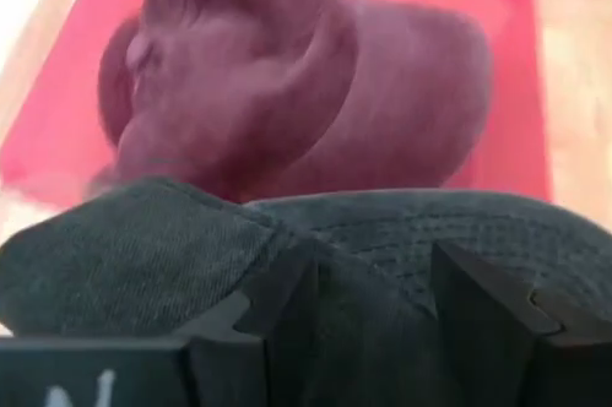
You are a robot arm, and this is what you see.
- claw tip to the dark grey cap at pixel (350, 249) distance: 1.0 centimeters
